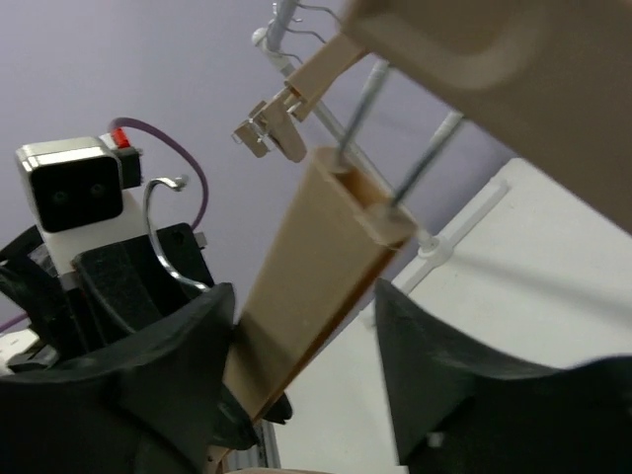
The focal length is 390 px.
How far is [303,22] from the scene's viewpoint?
0.71 m

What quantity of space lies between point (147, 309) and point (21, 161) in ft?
0.31

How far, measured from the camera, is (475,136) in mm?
820

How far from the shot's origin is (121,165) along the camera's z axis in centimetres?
21.6

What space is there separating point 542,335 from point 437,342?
42.2 centimetres

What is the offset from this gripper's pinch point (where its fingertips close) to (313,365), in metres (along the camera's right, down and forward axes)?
(-0.003, 0.220, 0.591)

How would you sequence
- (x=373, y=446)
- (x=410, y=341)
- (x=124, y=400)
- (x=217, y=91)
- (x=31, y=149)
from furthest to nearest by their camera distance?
(x=217, y=91) > (x=373, y=446) > (x=31, y=149) > (x=410, y=341) > (x=124, y=400)

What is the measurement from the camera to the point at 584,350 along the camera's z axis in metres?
0.39

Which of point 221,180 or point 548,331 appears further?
point 221,180

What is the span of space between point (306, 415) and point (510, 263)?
0.40 meters

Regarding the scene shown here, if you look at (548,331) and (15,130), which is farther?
(15,130)

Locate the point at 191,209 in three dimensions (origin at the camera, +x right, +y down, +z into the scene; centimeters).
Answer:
(-23.0, -5.4, 70.7)

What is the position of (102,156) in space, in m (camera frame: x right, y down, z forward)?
(-0.113, -0.043, 0.202)

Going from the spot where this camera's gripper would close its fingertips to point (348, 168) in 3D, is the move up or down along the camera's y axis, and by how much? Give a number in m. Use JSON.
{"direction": "up", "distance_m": 0.035}

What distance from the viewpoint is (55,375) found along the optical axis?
6.5cm

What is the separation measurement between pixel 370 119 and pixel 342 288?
2.359 feet

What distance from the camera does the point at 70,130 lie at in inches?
25.11

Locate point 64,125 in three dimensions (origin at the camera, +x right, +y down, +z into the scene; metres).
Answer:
(-0.418, -0.188, 0.636)

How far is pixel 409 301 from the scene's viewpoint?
4.64 inches

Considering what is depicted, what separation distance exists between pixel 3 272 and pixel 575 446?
0.31 m

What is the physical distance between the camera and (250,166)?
721mm

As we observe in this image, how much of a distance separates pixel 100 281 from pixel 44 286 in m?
0.10

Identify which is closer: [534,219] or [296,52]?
[534,219]

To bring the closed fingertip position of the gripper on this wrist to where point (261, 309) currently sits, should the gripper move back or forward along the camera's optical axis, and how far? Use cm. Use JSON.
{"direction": "back", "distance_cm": 3.0}

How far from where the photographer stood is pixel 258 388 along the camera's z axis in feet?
0.46

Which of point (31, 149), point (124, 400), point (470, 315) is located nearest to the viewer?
point (124, 400)

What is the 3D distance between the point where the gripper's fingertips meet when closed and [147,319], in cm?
8.4
